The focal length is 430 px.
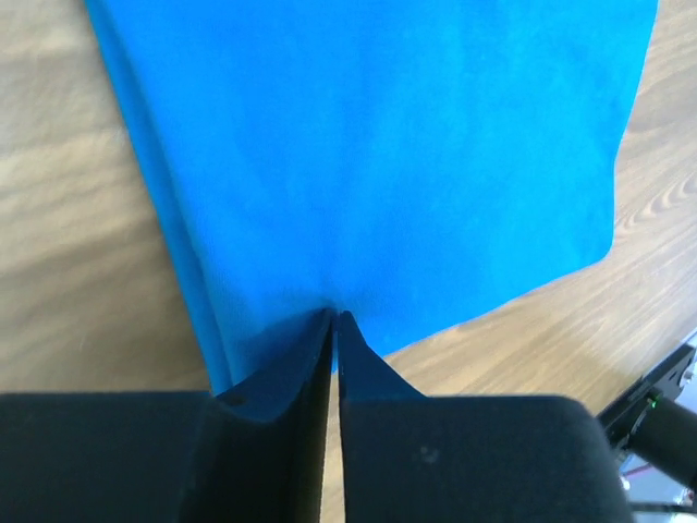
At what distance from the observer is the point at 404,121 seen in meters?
0.14

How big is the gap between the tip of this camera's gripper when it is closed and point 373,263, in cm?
2.3

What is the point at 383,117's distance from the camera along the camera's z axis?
0.14 metres

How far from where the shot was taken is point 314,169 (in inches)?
5.15

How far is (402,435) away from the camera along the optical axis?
0.03m

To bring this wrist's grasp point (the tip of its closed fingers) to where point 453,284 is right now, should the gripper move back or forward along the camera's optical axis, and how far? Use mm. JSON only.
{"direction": "forward", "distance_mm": 37}

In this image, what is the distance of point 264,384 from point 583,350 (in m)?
0.28

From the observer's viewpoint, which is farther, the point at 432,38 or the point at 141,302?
the point at 432,38

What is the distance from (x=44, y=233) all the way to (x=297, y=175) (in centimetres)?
6.6

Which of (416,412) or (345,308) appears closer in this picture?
(416,412)

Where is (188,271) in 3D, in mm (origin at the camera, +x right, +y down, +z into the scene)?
(-46, 1, 120)

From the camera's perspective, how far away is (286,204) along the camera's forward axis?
0.13m

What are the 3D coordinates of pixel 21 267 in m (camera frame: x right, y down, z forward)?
(-0.078, 0.000, 0.099)

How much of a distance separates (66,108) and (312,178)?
0.06m

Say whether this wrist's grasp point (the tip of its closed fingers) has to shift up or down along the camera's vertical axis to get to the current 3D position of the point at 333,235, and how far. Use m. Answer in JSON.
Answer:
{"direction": "up", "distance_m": 0.027}

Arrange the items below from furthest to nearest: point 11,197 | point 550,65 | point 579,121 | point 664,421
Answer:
point 664,421 > point 579,121 > point 550,65 > point 11,197

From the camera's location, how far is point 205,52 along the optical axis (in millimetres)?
103

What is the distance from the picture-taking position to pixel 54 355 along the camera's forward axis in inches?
4.34

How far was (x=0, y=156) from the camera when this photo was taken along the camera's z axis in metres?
0.09

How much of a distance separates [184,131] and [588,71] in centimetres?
17.5

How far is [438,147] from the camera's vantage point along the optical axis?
0.15 m

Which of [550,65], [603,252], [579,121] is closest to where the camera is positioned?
[550,65]

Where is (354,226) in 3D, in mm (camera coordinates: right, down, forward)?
(1, -14, 146)

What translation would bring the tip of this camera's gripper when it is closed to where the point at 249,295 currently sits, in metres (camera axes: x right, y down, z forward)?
(-0.026, -0.008, -0.018)

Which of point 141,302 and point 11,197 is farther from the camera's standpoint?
point 141,302

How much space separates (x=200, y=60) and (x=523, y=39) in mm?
121

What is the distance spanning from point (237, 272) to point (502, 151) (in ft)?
0.39
